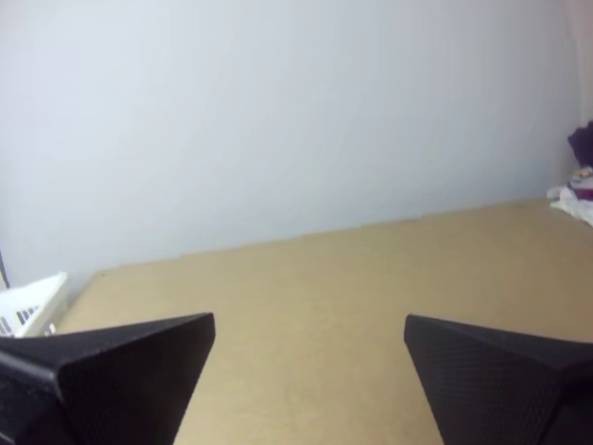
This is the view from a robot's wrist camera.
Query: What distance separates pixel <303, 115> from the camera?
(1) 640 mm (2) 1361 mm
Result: 1
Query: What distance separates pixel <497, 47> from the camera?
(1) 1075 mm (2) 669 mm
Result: 2
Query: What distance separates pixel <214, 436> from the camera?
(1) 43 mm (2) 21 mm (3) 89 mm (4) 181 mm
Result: 4
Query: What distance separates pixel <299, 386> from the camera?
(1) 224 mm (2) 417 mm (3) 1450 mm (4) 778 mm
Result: 1
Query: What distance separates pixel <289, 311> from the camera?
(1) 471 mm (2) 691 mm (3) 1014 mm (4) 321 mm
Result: 4
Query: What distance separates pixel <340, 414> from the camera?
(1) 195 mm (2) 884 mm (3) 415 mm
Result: 1
